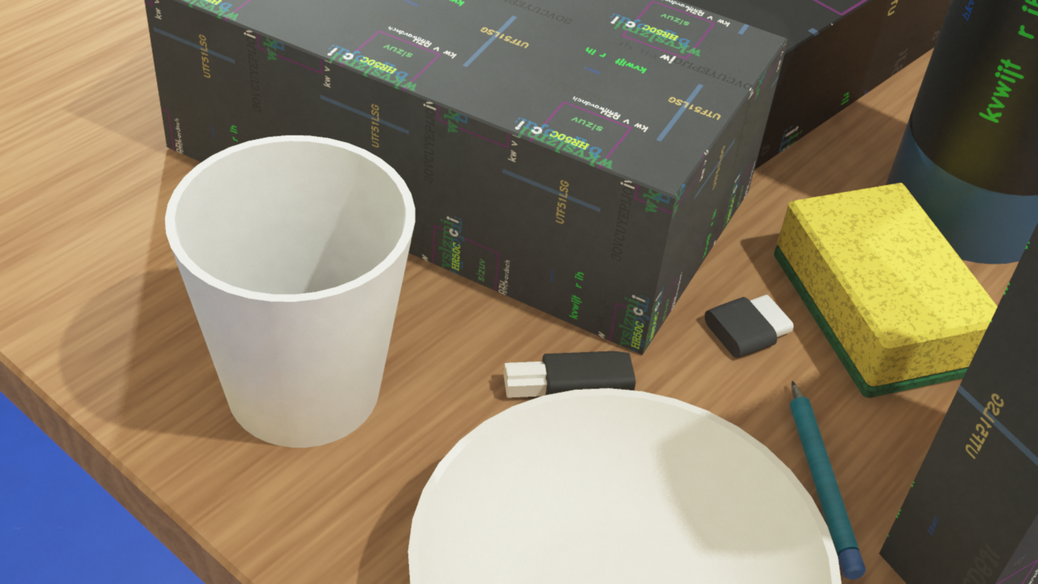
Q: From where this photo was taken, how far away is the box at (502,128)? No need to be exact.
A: Roughly 48cm
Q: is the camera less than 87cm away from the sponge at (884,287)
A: Yes
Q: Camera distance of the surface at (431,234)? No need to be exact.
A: Roughly 54cm
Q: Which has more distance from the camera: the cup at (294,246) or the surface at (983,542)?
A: The cup at (294,246)
